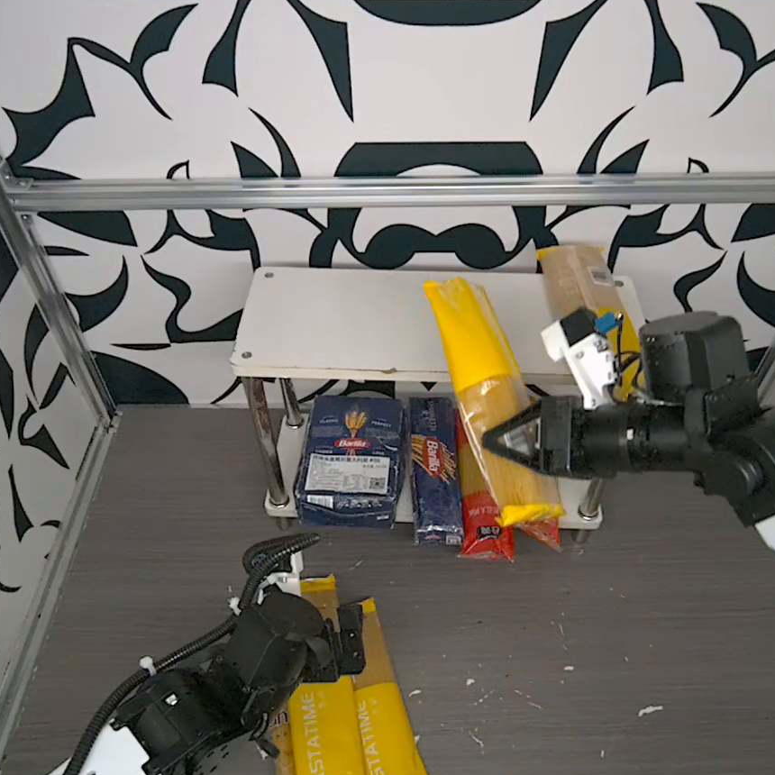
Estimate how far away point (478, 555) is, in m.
0.94
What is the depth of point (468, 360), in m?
0.67
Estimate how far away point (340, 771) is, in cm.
78.6
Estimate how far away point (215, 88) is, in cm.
86.1
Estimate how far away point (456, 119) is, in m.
0.89
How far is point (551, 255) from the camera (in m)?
0.91
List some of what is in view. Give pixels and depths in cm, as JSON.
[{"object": "dark blue Barilla pasta bag", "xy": [350, 446], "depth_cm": 99.6}]
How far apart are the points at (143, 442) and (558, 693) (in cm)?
81.8
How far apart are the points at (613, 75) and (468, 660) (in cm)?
77.6
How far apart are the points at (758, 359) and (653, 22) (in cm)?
60.6
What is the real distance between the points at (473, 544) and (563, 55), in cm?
62.5
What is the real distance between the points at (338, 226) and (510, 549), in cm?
54.0
